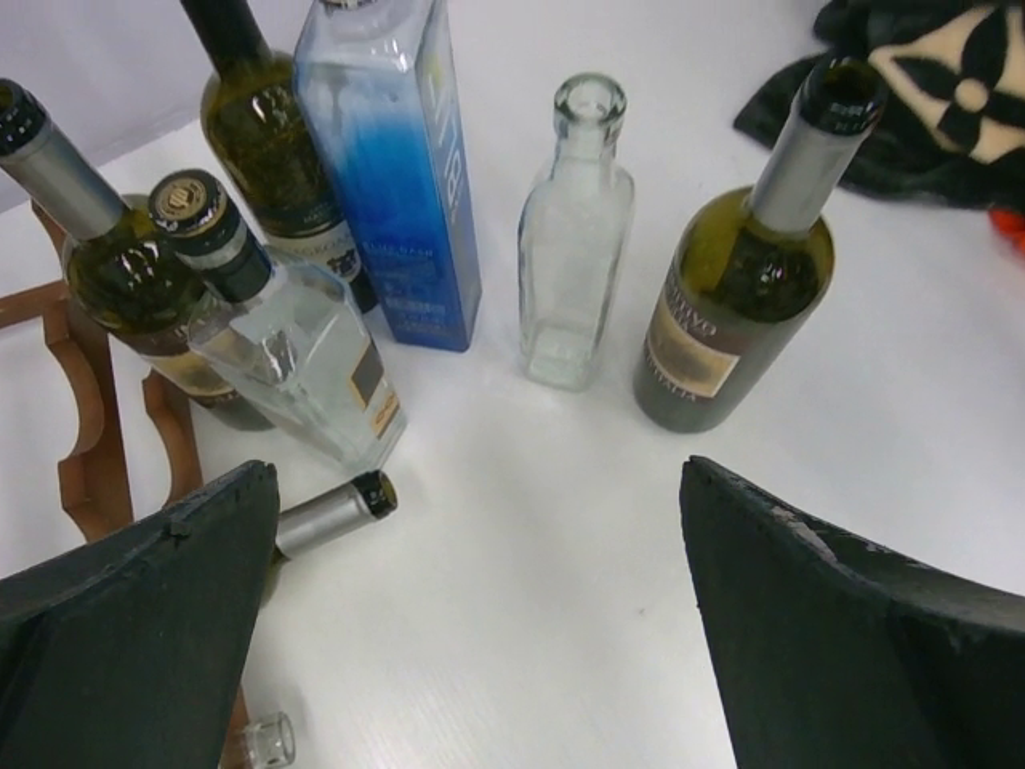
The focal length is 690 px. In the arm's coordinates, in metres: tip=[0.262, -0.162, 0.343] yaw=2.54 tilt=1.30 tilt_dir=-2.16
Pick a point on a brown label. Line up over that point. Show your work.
Brown label: pixel (692, 367)
Going straight down, the gripper lands at: (515, 620)
Error right in the image ≈ 0.106 m
Error up in the image ≈ 0.121 m
Image right, in the arm's axes = (cos(yaw), sin(yaw)) = (cos(2.54), sin(2.54)) = (-0.824, 0.566)
Image up, in the arm's axes = (-sin(yaw), cos(yaw)) = (-0.566, -0.824)
Move = error right · image right + error up · image up = 0.106 · (-0.824, 0.566) + 0.121 · (-0.566, -0.824) = (-0.156, -0.040) m
Goal = tip + move = (0.262, -0.162) + (-0.156, -0.040) = (0.106, -0.202) m
Distance to move = √((-0.156)² + (-0.040)²) = 0.161 m
Lined up before the move (within 0.02 m)? 0.161 ≥ 0.02, so no
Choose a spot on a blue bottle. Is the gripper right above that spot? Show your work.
Blue bottle: pixel (372, 55)
Going straight down, the gripper lands at: (515, 620)
Error right in the image ≈ -0.045 m
Error up in the image ≈ 0.192 m
Image right, in the arm's axes = (cos(yaw), sin(yaw)) = (cos(2.54), sin(2.54)) = (-0.824, 0.566)
Image up, in the arm's axes = (-sin(yaw), cos(yaw)) = (-0.566, -0.824)
Move = error right · image right + error up · image up = -0.045 · (-0.824, 0.566) + 0.192 · (-0.566, -0.824) = (-0.072, -0.184) m
Goal = tip + move = (0.262, -0.162) + (-0.072, -0.184) = (0.190, -0.346) m
Distance to move = √((-0.072)² + (-0.184)²) = 0.198 m
Lined up (within 0.02 m)? 0.198 ≥ 0.02, so no
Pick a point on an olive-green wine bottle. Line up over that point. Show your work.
Olive-green wine bottle: pixel (255, 127)
Going straight down, the gripper lands at: (515, 620)
Error right in the image ≈ -0.125 m
Error up in the image ≈ 0.230 m
Image right, in the arm's axes = (cos(yaw), sin(yaw)) = (cos(2.54), sin(2.54)) = (-0.824, 0.566)
Image up, in the arm's axes = (-sin(yaw), cos(yaw)) = (-0.566, -0.824)
Move = error right · image right + error up · image up = -0.125 · (-0.824, 0.566) + 0.230 · (-0.566, -0.824) = (-0.027, -0.260) m
Goal = tip + move = (0.262, -0.162) + (-0.027, -0.260) = (0.235, -0.422) m
Distance to move = √((-0.027)² + (-0.260)²) = 0.261 m
Lined up before the move (within 0.02 m)? 0.261 ≥ 0.02, so no
